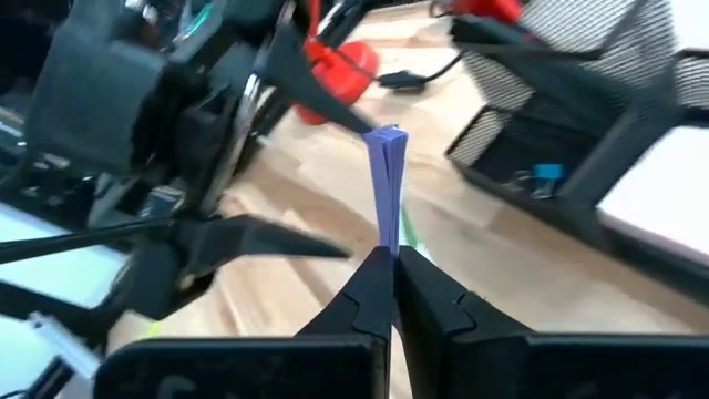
depth reading for the spot at x=574, y=149 (cm): 24.0
the spot at x=540, y=161 distance from the spot at x=574, y=149 (cm): 2.7
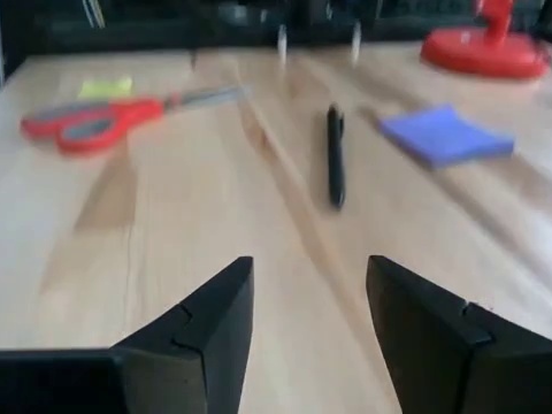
depth reading for the spot at x=152, y=299 (cm): 15.8
the spot at x=405, y=251 distance from the spot at x=437, y=119 (cm): 17.6
